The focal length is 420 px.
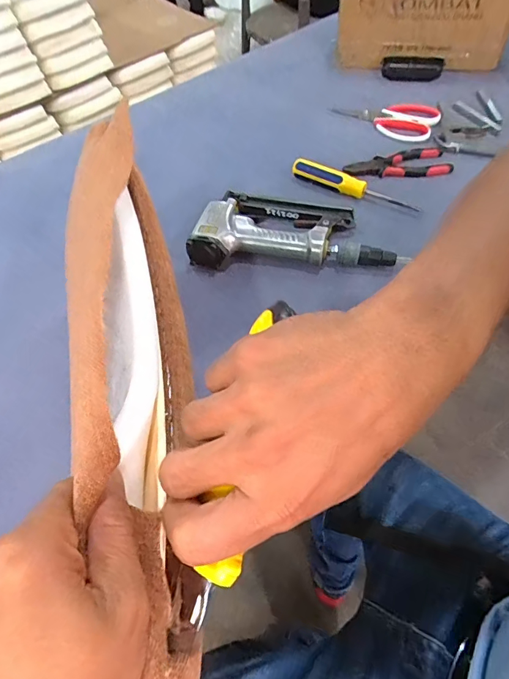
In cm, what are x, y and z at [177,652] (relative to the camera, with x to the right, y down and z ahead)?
(-3.3, 13.2, 17.9)

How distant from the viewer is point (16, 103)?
1313mm

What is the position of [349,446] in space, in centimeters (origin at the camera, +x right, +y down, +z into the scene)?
(3.8, 4.3, 17.0)

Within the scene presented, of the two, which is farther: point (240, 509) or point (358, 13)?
point (358, 13)

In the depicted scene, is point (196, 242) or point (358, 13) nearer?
point (196, 242)

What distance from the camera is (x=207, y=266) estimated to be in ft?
1.796

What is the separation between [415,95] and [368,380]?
778 mm

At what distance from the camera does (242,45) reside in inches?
84.42

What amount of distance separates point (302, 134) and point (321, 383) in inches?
27.48

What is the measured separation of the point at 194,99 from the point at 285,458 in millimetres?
857

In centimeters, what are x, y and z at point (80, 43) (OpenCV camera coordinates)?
(-54.4, -92.6, 132.7)

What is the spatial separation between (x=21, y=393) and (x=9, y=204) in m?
0.364

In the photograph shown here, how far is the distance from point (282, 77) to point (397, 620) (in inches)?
35.03

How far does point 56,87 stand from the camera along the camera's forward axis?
1371 mm

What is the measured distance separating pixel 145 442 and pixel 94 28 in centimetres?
154.9

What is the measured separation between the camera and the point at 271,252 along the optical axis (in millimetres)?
540

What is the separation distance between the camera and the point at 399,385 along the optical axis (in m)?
0.173

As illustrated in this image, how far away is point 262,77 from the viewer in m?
0.835

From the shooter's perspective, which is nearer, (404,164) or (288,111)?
(404,164)

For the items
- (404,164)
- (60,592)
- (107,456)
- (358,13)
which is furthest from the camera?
(358,13)

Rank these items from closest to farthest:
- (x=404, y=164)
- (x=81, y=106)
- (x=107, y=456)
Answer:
1. (x=107, y=456)
2. (x=404, y=164)
3. (x=81, y=106)

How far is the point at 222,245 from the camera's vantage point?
52.9 cm

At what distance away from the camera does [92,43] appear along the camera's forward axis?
53.05 inches
